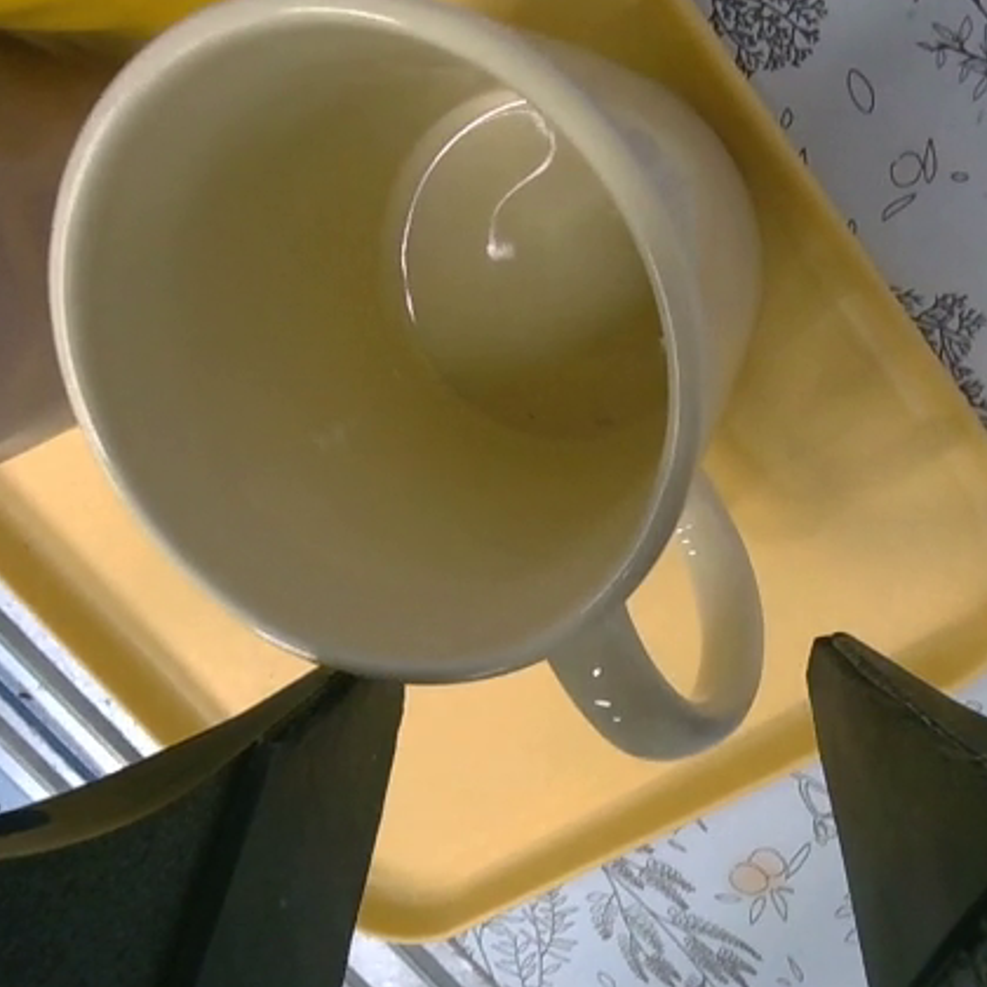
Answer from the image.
Find the true width of the glossy yellow ceramic mug at x=405, y=271. (in mm) Answer in JSON.

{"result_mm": 78}

